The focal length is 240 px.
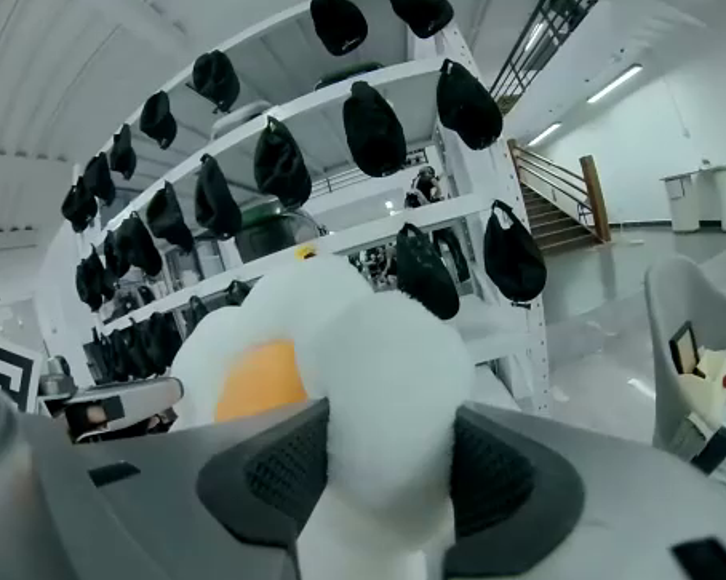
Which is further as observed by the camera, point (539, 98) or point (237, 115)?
point (539, 98)

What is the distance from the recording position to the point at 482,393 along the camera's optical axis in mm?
1003

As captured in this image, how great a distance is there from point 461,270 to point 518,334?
249.6 centimetres

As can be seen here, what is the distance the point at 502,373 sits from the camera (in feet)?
3.600

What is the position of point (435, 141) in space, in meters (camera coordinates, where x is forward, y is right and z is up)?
(1.039, 0.347, 0.737)

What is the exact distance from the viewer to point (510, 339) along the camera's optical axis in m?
0.601

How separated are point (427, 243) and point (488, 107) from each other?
1.209 ft

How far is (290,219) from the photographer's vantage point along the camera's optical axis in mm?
883

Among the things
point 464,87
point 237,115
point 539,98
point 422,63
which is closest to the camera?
point 464,87

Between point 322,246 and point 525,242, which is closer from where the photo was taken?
point 525,242

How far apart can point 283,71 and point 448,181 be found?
35.85 inches

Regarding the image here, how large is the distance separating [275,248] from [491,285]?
36.97 inches

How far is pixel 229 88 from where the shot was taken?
1.919 ft

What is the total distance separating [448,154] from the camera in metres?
1.011

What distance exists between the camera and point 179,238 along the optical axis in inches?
27.29

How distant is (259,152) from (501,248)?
0.676 meters

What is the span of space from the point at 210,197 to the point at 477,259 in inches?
43.34

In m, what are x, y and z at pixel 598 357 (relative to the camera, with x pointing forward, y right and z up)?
(1.049, 1.417, -0.427)

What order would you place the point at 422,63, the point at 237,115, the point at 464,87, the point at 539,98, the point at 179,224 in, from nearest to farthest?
1. the point at 464,87
2. the point at 422,63
3. the point at 179,224
4. the point at 237,115
5. the point at 539,98

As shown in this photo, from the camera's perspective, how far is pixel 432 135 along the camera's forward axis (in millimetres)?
1012

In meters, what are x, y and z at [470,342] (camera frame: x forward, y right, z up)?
(0.655, 0.313, -0.157)

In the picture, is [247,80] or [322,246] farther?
[247,80]

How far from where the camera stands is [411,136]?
99.4 centimetres
